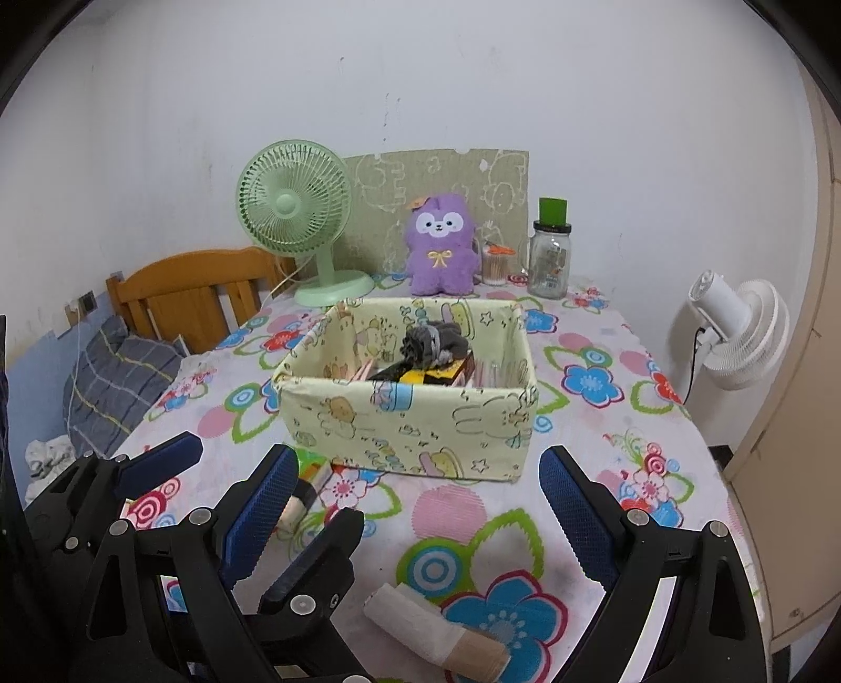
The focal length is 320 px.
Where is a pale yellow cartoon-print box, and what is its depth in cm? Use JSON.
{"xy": [427, 430], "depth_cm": 22.4}
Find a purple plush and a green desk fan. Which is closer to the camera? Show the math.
Purple plush: at (442, 261), depth: about 57.4 cm
Green desk fan: at (293, 190), depth: about 44.7 cm
Compare the depths: 44.7 < 57.4
Closer to the camera: green desk fan
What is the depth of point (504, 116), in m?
0.512
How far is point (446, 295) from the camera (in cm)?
60.4
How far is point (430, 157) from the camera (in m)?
0.589
